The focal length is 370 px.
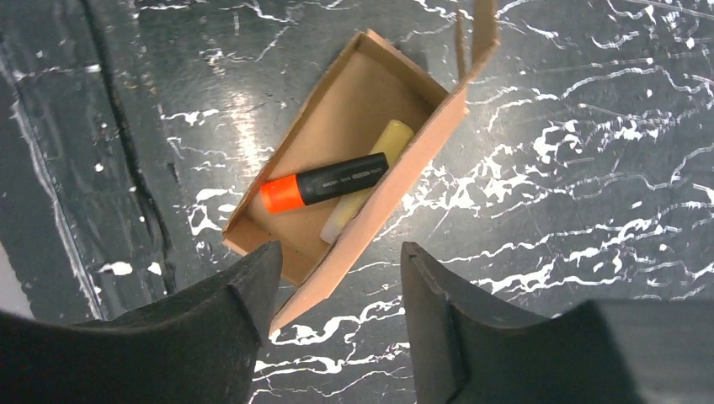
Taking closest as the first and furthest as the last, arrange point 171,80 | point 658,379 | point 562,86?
point 658,379 < point 171,80 < point 562,86

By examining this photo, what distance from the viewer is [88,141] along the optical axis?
0.959 ft

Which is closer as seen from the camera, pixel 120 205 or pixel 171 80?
pixel 171 80

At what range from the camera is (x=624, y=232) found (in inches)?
13.92

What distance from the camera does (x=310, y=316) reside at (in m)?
0.350

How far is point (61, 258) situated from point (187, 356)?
336 mm

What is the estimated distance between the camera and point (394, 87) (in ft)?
0.974

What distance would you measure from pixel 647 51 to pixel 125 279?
497 millimetres

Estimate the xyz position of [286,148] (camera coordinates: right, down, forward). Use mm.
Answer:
(-59, -47, 303)

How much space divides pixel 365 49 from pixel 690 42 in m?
0.277

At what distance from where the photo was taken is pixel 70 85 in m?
0.280

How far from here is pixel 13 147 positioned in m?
0.285

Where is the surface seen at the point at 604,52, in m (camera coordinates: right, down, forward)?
(0.208, -0.129, 0.304)

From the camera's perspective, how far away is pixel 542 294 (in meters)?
0.365

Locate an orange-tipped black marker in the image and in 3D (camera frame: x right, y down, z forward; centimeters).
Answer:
(324, 181), at (-2.6, -1.9, 28.9)

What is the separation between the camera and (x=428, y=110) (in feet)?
0.995

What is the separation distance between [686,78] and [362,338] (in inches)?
14.80

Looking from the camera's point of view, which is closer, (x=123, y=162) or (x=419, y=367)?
(x=419, y=367)

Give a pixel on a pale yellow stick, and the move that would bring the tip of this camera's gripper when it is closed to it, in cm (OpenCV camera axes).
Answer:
(389, 139), offset (3.4, -7.1, 14.7)
